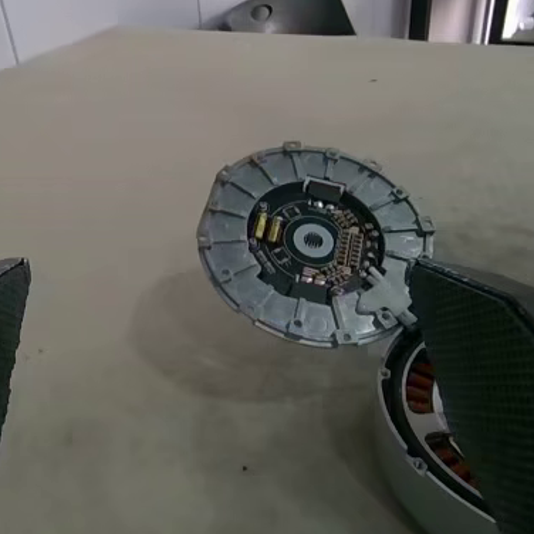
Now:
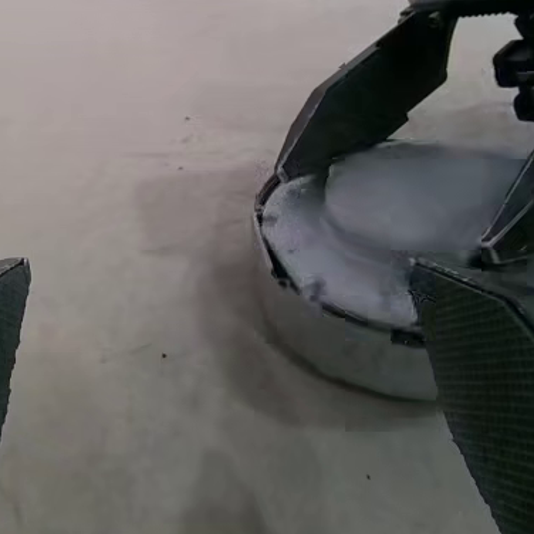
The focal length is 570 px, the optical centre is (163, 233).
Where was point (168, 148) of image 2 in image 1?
hidden
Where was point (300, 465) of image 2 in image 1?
out of view
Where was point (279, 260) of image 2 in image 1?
moved
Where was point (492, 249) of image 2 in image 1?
out of view
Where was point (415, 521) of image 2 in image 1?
out of view
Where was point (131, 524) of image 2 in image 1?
out of view
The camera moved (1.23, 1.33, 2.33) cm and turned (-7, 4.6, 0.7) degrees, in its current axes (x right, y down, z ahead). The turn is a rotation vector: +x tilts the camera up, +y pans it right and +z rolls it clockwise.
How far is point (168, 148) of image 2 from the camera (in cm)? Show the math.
In image 1: hidden, so can't triangulate
Depth by eye ≈ 25.9 cm
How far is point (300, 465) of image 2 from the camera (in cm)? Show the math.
In image 1: out of view, so can't triangulate
Depth by eye ≈ 13.6 cm
